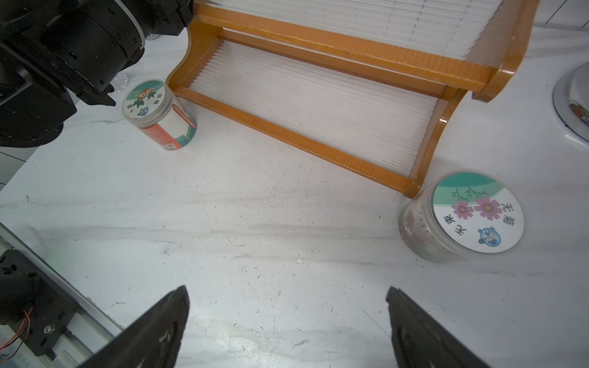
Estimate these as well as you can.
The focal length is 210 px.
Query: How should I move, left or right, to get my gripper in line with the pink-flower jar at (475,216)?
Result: Looks like right.
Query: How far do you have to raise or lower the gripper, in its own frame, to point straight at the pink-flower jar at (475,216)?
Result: Move 1.0 in down.
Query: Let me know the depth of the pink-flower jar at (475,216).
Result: Its depth is about 7.8 in.
